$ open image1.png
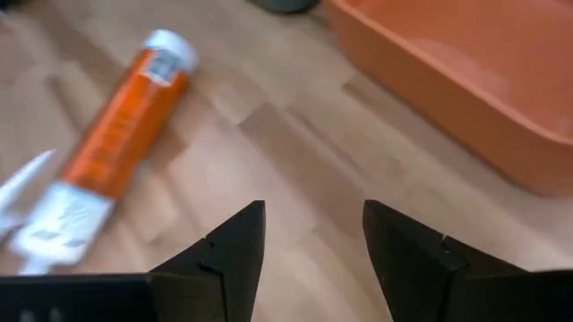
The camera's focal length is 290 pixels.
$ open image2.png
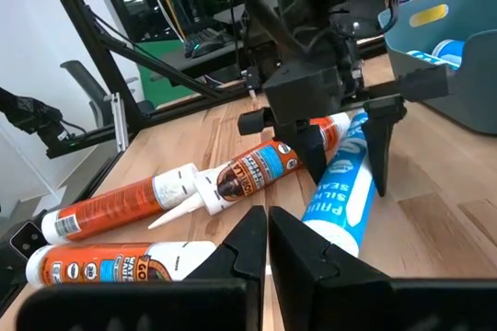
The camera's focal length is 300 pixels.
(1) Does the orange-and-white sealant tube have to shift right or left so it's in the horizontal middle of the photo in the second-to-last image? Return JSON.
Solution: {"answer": "right"}
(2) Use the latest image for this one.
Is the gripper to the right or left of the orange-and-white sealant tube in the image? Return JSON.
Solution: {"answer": "right"}
